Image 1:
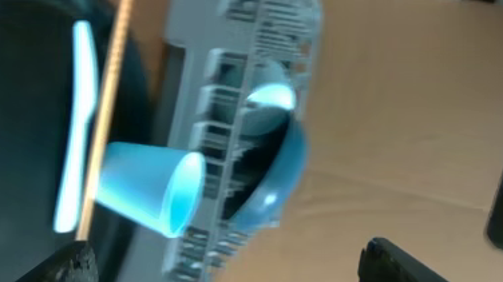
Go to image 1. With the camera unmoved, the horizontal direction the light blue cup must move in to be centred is right.
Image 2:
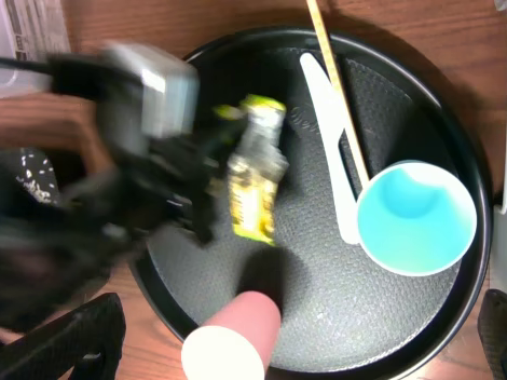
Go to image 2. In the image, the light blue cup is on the right.
